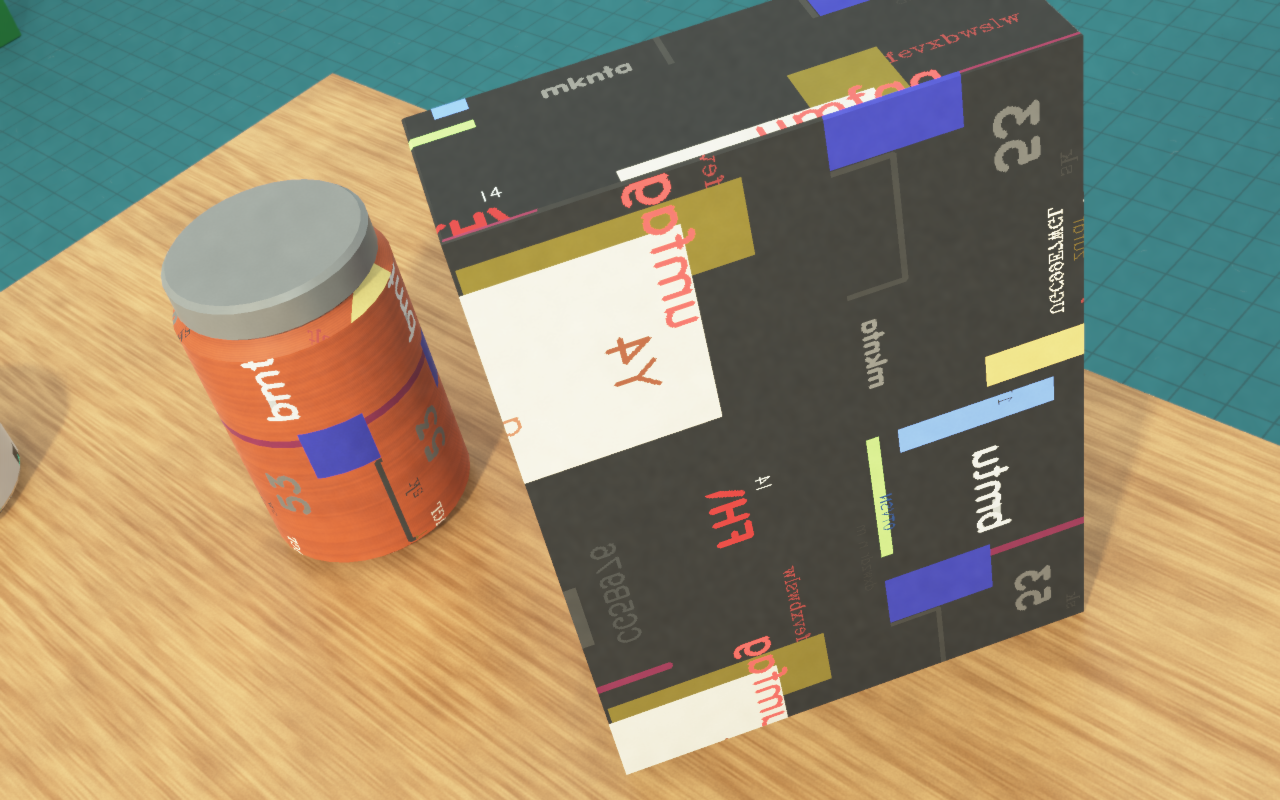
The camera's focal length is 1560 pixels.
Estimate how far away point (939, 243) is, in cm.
39.6
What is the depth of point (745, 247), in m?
0.38
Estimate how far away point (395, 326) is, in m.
0.54
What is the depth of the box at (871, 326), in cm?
40.9
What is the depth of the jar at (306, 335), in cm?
56.8
